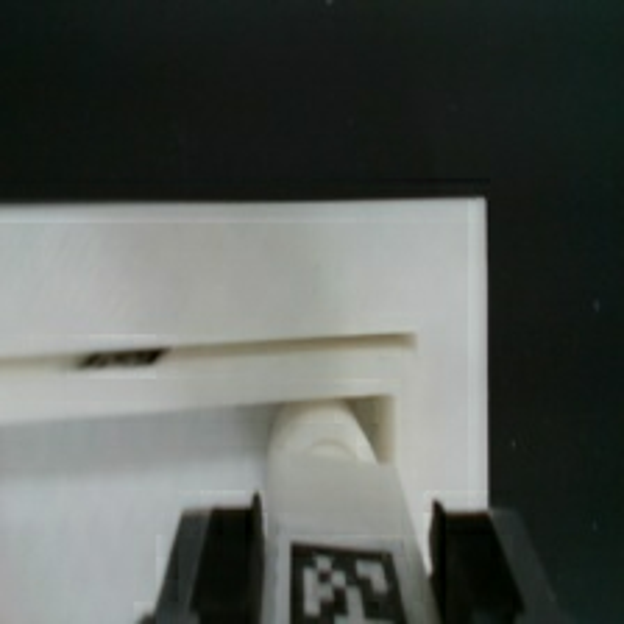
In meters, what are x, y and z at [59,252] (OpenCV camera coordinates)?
(-0.063, -0.008, 0.109)

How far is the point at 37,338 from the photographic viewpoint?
0.110 meters

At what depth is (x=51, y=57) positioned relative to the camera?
13.3 centimetres

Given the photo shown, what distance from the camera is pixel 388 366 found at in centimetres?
12.0

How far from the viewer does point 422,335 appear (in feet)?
0.395

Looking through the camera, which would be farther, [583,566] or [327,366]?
[583,566]

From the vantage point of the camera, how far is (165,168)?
138 millimetres

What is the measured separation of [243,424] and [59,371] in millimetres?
53

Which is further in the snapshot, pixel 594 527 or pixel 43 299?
pixel 594 527

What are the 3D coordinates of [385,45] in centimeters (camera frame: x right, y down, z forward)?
(2.3, -4.8, 14.4)

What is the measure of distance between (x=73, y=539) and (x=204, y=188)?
74mm

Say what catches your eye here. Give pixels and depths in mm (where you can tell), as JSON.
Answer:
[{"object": "slab", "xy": [168, 293], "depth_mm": 112}, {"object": "leg", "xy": [349, 502]}]

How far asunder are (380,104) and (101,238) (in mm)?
87

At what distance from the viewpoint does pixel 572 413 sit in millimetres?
157

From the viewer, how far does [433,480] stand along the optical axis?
12.2 cm

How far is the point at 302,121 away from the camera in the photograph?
0.142 meters

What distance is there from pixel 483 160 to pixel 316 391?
7.7cm

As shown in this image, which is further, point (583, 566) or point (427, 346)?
point (583, 566)
